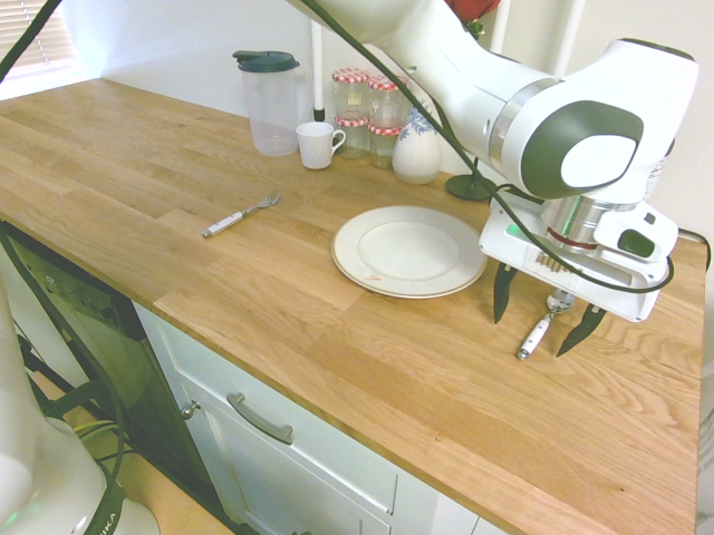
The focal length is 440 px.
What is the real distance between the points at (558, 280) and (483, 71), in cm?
24.3
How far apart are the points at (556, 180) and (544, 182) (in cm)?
0.8
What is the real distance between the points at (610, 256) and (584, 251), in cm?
2.6
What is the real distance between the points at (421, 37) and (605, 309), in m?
0.341
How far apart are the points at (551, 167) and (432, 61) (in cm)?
14.0
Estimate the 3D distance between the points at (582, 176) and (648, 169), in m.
0.091
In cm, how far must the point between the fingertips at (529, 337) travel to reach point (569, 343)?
5.6
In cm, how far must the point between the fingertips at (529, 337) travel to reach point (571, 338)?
6.1
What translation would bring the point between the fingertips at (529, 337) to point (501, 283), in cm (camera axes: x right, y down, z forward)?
-4.2, -7.1, -1.7
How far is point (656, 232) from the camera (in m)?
0.422
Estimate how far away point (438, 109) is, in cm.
44.8
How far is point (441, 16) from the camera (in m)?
0.364
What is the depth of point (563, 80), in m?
0.360
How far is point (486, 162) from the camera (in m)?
0.414
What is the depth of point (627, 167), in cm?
36.9
